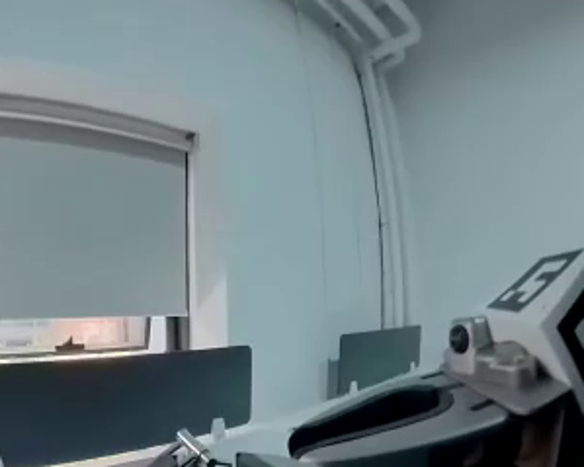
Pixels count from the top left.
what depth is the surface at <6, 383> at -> 34 cm
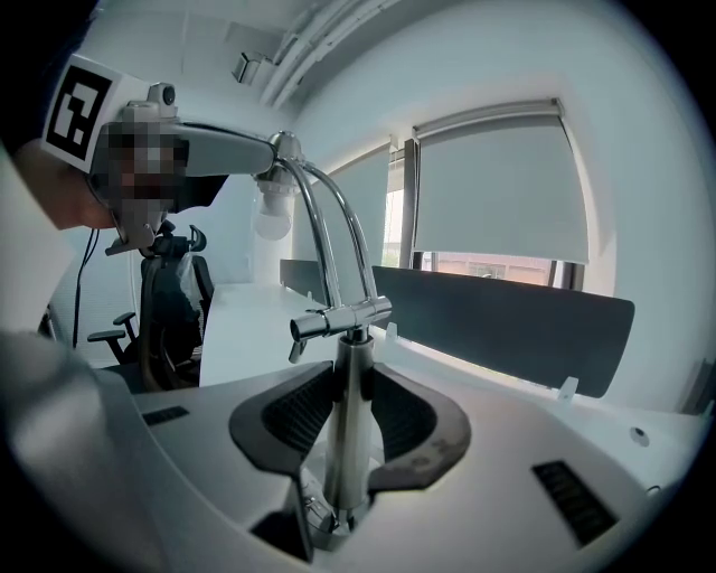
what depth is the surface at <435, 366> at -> 43 cm
